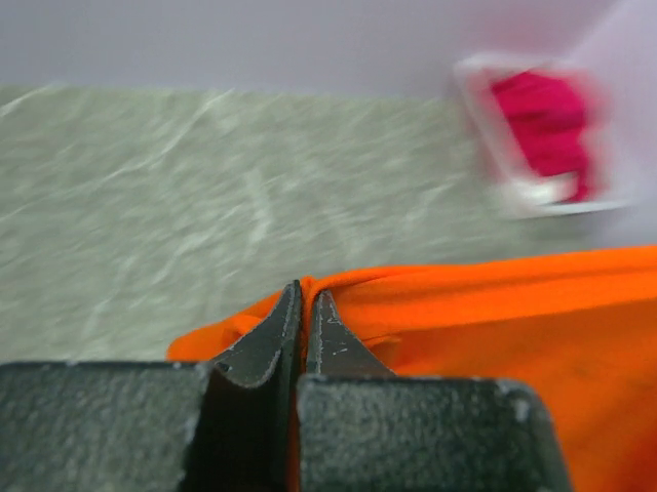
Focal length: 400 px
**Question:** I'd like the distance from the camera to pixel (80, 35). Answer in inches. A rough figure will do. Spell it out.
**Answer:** Twenty-two inches.

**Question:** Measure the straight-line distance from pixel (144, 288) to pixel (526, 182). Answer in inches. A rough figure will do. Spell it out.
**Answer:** Twenty-seven inches.

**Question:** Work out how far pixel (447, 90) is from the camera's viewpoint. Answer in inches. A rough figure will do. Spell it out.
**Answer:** Thirty-three inches.

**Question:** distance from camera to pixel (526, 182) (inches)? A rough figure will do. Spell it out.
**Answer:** Thirty inches.

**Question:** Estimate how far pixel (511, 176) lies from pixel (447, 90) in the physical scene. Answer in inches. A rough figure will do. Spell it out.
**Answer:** Ten inches.

